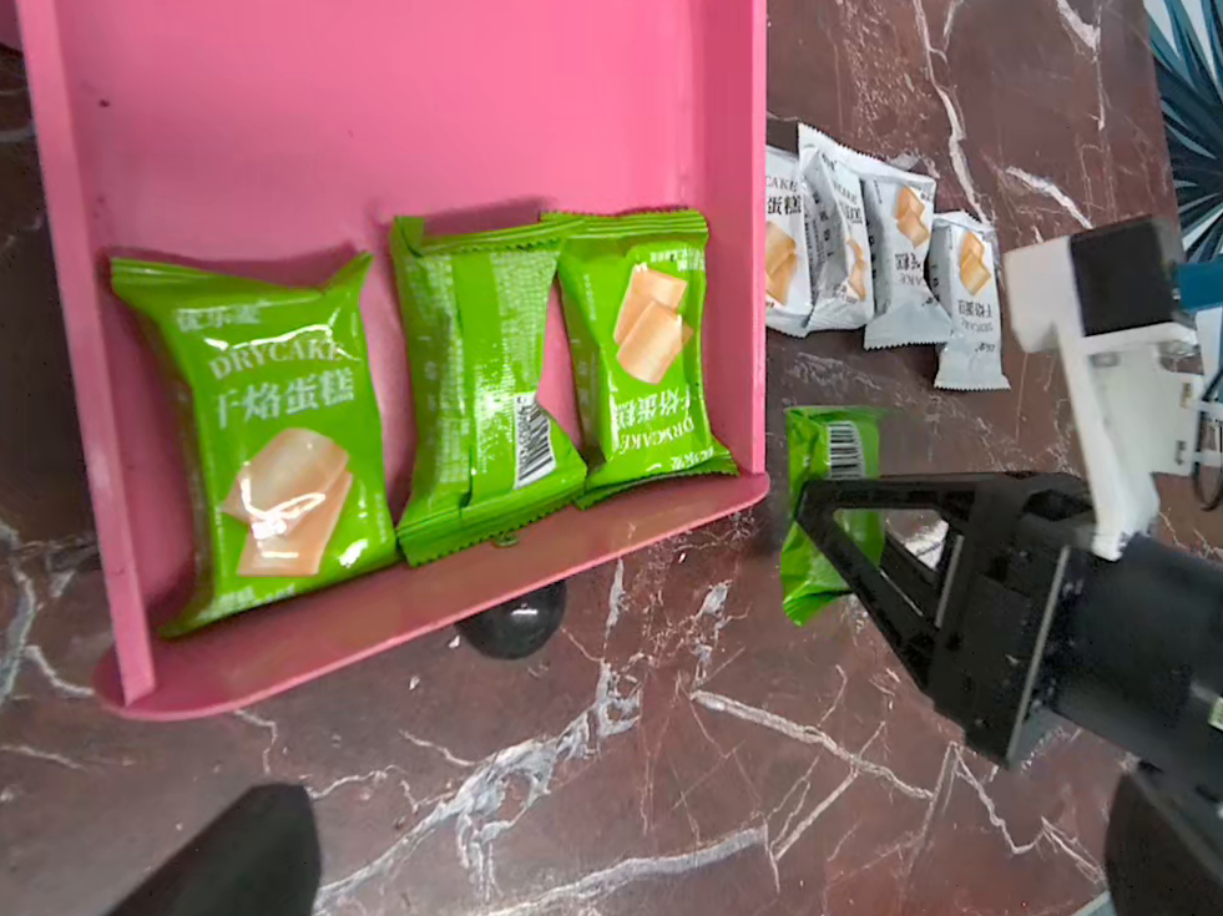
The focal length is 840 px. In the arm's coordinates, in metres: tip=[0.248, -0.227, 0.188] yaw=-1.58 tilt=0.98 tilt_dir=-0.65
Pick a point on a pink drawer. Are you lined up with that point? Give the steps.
Pink drawer: at (358, 87)
Spot straight below the gripper: (272, 678)
Offset right in the picture ~ -0.012 m, after correcting for the viewing angle (in raw pixels, the point is right of the landing spot)
Offset up in the picture ~ 0.130 m
Picture right, in the arm's axes = (cos(yaw), sin(yaw)) = (cos(-1.58), sin(-1.58)) = (-0.009, -1.000)
Picture up, in the arm's axes = (-sin(yaw), cos(yaw)) = (1.000, -0.009)
Move = offset right * picture right + offset up * picture up = -0.012 * (-0.009, -1.000) + 0.130 * (1.000, -0.009) = (0.130, 0.011) m
Target = tip + move = (0.248, -0.227) + (0.130, 0.011) = (0.378, -0.216) m
Length of the move = sqrt(0.130**2 + 0.011**2) = 0.130 m
Lined up (within 0.02 m)? 0.130 >= 0.02, so no
